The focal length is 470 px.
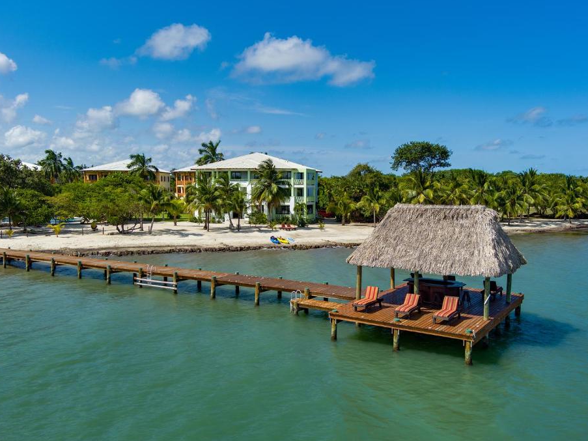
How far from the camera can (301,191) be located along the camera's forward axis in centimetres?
6906

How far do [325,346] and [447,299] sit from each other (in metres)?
5.90

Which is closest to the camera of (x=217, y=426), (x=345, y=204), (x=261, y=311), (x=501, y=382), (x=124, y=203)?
(x=217, y=426)

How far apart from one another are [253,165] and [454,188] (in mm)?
28815

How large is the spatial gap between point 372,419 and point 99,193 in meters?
51.9

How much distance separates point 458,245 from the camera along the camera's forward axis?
21.2 m

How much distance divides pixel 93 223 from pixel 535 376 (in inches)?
2035

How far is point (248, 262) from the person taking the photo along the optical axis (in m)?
43.2

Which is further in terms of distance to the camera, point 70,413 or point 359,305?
point 359,305

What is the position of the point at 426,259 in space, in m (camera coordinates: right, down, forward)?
(5.97, 1.77, 21.19)

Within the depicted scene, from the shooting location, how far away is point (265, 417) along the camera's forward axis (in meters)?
15.5

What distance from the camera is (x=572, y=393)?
17.2m

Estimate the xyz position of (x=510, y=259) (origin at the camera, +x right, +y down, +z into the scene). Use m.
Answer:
(9.99, 1.80, 21.60)

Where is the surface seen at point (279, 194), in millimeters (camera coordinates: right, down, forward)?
(-1885, -3429, 61848)

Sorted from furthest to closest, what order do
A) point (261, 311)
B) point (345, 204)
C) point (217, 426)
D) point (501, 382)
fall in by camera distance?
point (345, 204) → point (261, 311) → point (501, 382) → point (217, 426)

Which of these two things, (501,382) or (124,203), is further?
(124,203)

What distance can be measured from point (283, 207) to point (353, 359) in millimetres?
48718

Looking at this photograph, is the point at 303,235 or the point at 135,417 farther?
the point at 303,235

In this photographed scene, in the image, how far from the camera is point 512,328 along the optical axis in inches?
945

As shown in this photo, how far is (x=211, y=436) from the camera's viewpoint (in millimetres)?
14435

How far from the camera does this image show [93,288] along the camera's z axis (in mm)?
33155

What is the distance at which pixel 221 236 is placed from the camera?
185ft

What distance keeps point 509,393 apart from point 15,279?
3483 cm
